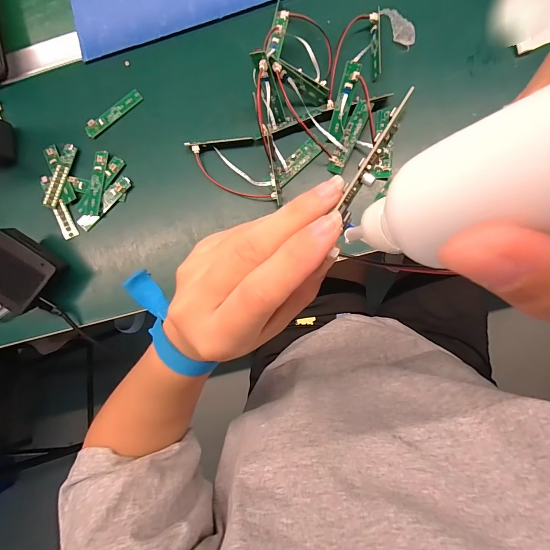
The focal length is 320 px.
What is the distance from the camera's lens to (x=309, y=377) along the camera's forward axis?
1.047 feet

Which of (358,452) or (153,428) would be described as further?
(153,428)

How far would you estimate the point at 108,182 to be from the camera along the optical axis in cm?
40.6

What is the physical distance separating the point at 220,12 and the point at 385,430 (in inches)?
20.01

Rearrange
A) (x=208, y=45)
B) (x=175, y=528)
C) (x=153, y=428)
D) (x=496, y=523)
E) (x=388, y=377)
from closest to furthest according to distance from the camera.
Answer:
(x=496, y=523) < (x=175, y=528) < (x=153, y=428) < (x=388, y=377) < (x=208, y=45)

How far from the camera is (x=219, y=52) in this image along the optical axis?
1.317ft

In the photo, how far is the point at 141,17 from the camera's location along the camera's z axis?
41.1 cm

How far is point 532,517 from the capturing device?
0.191 m

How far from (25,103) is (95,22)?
0.146 metres

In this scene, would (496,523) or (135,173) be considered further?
(135,173)

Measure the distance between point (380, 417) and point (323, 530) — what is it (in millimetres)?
95

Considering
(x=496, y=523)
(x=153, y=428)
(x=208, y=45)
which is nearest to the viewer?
(x=496, y=523)

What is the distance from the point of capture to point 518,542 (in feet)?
0.602

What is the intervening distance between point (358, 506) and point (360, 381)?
0.120 meters

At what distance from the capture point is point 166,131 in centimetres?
40.5

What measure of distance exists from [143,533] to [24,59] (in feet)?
2.068

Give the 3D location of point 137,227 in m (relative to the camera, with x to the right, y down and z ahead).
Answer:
(-0.174, -0.061, 0.407)

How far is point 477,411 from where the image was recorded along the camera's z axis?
24.1 centimetres

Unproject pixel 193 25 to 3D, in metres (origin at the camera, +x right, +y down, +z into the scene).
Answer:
(-0.106, -0.325, 0.405)

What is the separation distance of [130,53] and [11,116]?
0.184 m

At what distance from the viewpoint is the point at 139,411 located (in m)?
0.265

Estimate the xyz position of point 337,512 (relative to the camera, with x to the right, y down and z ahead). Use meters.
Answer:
(0.040, 0.150, 0.209)

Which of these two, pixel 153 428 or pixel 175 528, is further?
pixel 153 428
